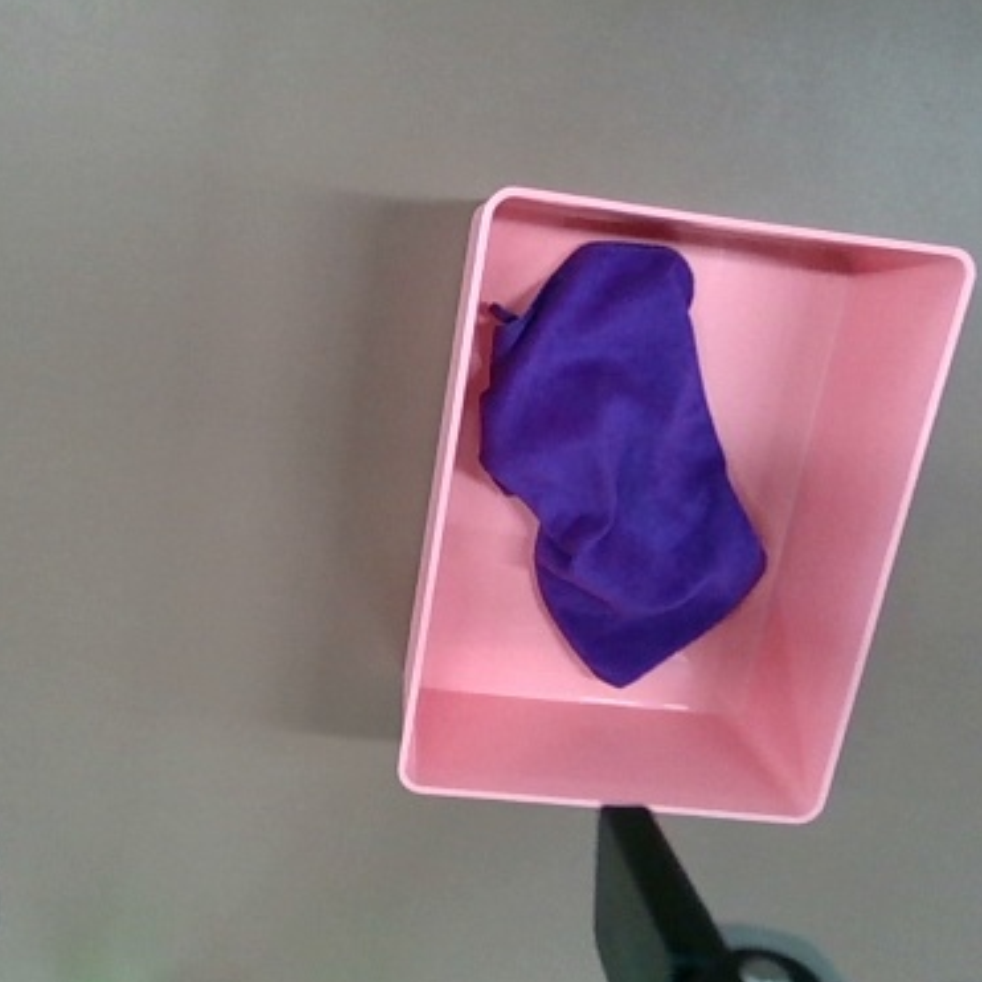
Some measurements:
Operator: From end to end, how long is the cloth at (618, 467)?
Robot: 24.9 centimeters.
Operator: is the cloth at (618, 467) thinner than 6 centimeters across
Robot: No.
Operator: How far is the bin at (435, 530) from where the picture was taken?
Robot: 53.5 centimeters.
Operator: Report the point-to-point distance between the cloth at (618, 467) and the bin at (435, 530).
Robot: 12.2 centimeters.
